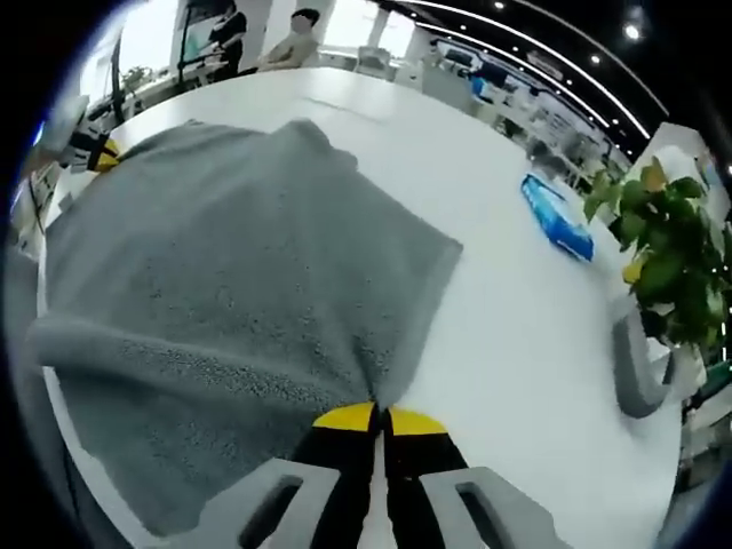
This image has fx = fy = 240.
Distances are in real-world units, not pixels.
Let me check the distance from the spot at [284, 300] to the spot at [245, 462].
81 millimeters.
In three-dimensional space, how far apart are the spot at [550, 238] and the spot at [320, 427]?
193 millimeters.
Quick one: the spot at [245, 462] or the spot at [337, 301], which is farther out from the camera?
The spot at [337, 301].
